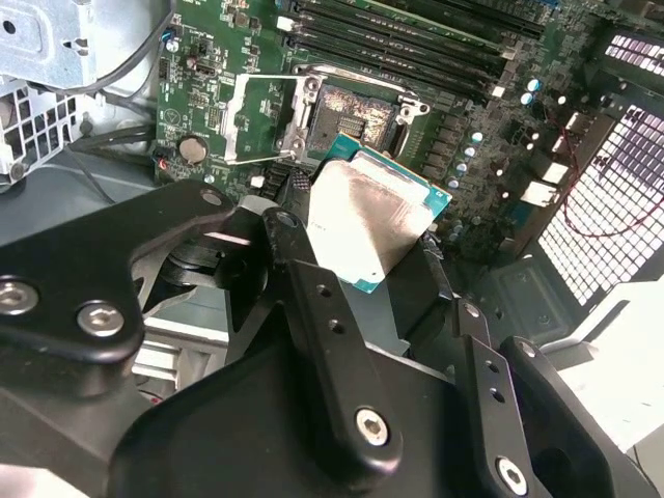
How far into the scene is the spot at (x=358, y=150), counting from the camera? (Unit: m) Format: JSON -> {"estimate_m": 0.142}
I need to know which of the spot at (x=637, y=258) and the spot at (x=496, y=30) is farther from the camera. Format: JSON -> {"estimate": "spot at (x=496, y=30)"}
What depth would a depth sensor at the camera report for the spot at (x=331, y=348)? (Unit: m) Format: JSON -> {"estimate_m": 0.072}
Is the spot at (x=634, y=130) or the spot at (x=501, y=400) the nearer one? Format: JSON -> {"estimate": "spot at (x=501, y=400)"}
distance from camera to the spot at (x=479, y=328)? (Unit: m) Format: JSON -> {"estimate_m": 0.111}
